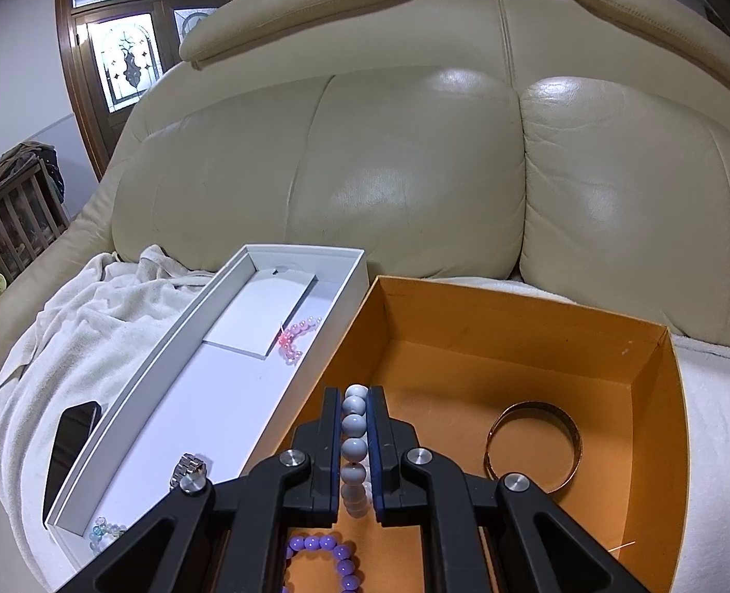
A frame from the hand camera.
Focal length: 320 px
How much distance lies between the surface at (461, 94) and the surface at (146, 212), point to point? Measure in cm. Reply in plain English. They're about 48.7 cm apart.
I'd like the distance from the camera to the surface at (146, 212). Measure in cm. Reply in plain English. About 41.9 cm from the camera.
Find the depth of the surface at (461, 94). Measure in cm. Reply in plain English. Its depth is about 28.6 cm.
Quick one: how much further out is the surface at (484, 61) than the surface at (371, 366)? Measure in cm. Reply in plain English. That's about 10.5 cm.
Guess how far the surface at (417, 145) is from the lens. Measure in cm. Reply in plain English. Close to 28.7 cm.
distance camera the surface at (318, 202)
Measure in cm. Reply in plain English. Roughly 31.0 cm from the viewpoint.
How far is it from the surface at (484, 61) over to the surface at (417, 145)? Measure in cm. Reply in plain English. I'd say 19.5 cm.
